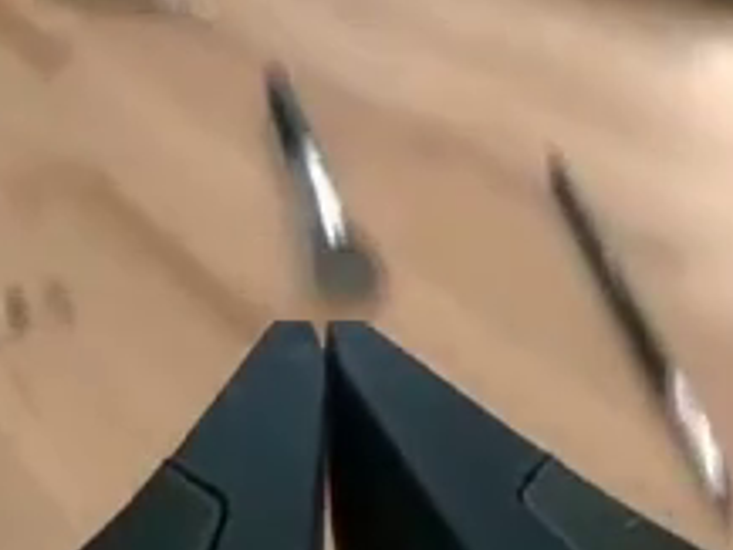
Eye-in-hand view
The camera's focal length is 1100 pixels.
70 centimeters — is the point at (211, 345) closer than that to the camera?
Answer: Yes
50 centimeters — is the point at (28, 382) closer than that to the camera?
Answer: Yes
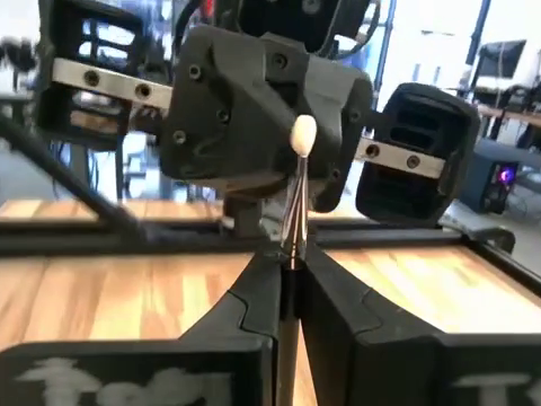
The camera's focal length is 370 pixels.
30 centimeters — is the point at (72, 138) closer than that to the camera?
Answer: Yes
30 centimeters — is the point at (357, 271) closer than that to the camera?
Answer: No
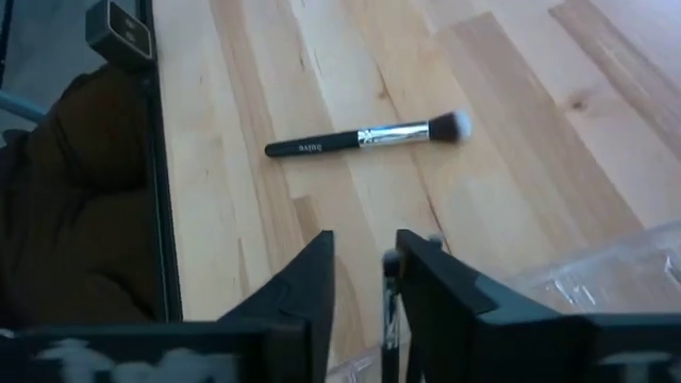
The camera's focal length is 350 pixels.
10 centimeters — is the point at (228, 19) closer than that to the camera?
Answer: No
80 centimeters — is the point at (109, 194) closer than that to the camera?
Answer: Yes
